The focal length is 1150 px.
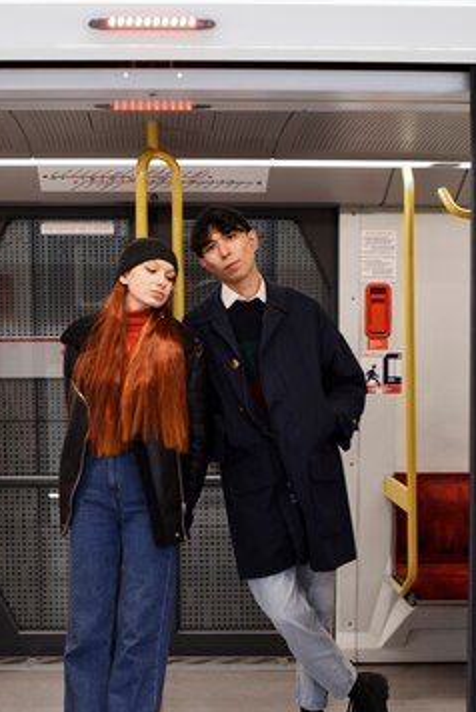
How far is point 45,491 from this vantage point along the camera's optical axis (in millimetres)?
5098

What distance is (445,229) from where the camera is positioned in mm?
5177

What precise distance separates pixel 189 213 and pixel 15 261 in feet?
2.62

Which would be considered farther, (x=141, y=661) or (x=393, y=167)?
(x=393, y=167)

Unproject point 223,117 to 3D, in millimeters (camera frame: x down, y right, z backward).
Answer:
(-859, -55, -4253)

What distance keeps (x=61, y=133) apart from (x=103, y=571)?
1.82 metres

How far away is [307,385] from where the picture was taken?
3.63 m

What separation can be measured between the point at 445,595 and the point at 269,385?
1648 millimetres

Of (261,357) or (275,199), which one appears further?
(275,199)

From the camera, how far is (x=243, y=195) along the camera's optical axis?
4980mm

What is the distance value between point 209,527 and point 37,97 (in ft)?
7.27

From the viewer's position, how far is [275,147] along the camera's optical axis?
4595mm

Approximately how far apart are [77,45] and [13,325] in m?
2.73

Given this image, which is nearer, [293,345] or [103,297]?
[293,345]

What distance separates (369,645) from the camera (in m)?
5.08

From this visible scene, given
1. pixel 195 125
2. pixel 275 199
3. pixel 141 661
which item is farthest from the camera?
pixel 275 199

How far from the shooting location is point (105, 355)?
329cm

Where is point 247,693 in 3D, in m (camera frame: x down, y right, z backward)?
(1.39, 0.04, -4.67)

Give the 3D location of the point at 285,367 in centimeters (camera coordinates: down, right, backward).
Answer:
(4, 15, -361)

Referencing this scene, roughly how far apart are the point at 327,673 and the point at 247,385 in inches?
38.6

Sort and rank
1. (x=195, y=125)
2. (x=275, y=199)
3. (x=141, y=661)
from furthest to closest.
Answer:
(x=275, y=199) > (x=195, y=125) > (x=141, y=661)

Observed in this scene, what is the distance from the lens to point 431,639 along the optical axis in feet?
16.5

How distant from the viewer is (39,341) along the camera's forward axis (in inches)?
202
